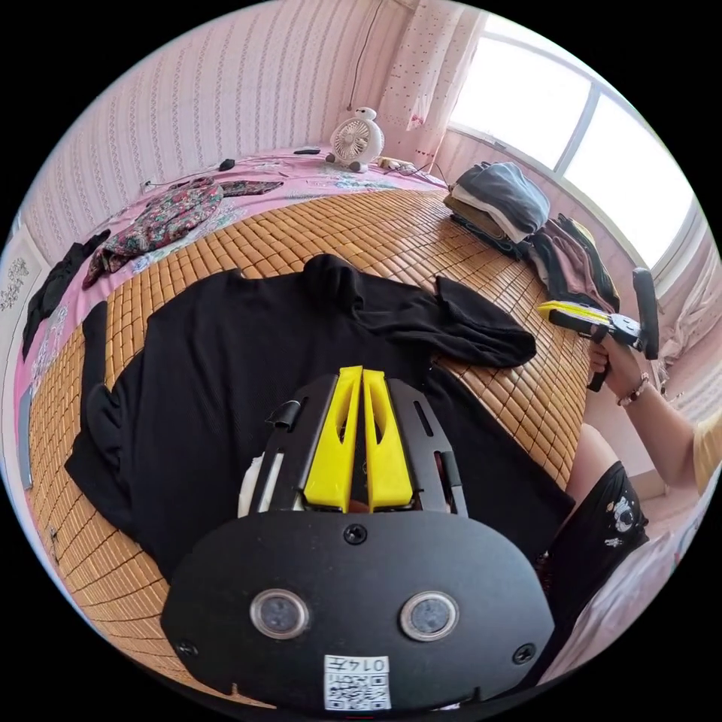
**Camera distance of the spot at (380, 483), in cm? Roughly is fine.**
about 6 cm

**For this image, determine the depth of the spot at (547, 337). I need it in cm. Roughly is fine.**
about 38 cm

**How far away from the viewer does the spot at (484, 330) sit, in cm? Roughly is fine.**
about 32 cm

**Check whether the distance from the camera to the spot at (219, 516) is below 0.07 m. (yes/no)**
no

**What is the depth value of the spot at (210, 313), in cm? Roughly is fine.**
about 26 cm

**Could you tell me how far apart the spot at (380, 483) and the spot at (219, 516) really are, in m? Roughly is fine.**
about 0.21 m

